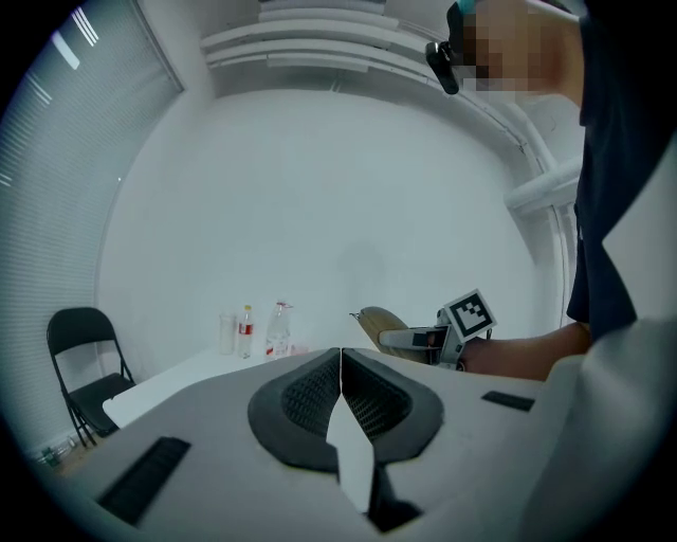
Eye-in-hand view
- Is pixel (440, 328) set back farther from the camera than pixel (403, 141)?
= No
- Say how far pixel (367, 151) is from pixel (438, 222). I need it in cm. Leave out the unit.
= 61.3
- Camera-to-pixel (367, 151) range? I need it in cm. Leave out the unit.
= 84.7
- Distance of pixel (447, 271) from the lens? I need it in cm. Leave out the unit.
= 82.0
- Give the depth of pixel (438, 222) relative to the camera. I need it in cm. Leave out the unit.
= 84.6
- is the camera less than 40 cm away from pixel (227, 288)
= No
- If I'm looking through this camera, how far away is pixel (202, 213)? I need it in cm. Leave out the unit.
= 69.8
